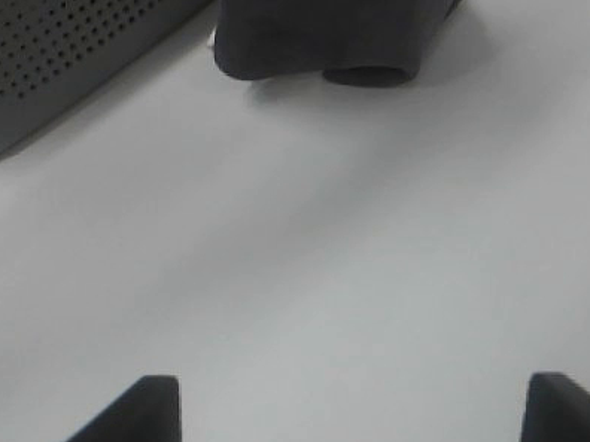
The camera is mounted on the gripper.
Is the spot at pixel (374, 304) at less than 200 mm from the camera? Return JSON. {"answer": false}
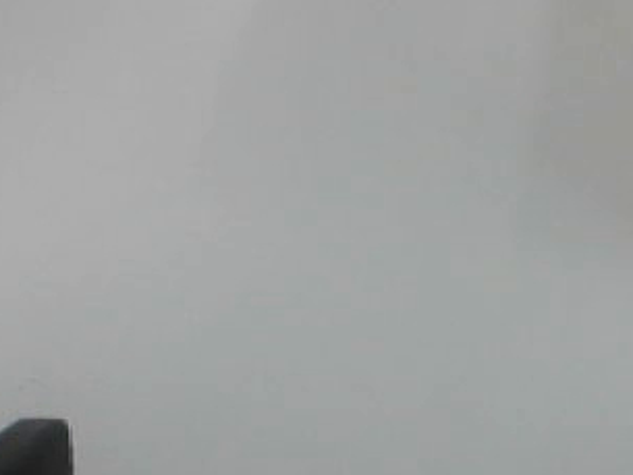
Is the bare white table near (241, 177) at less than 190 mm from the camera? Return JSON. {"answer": false}
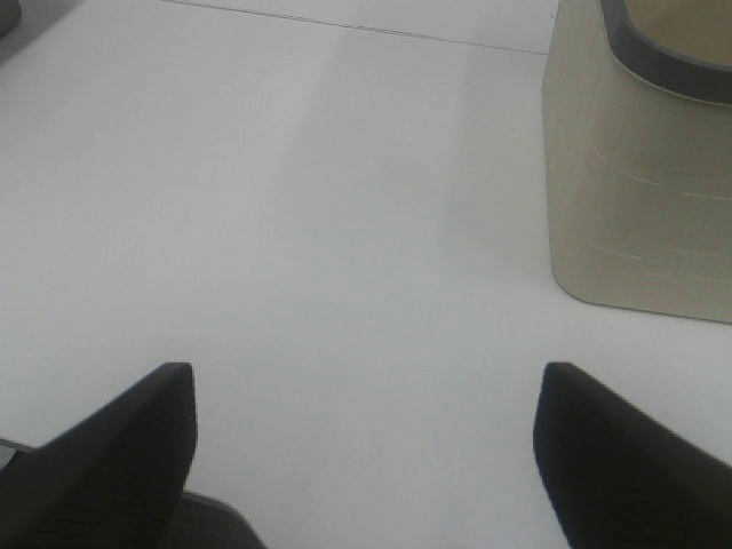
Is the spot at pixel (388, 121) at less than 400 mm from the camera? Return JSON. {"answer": false}
